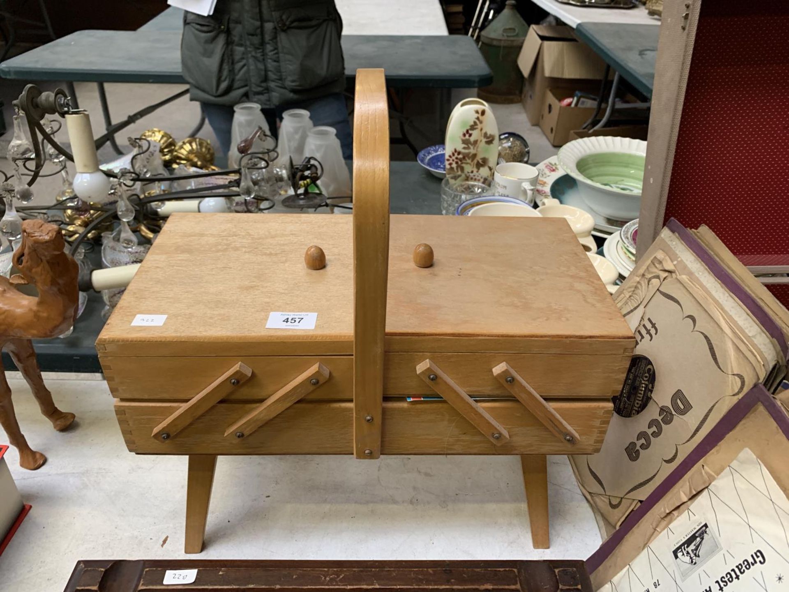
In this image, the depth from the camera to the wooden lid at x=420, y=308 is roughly seventy-five centimetres.
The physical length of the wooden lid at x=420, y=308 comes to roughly forty-three centimetres.
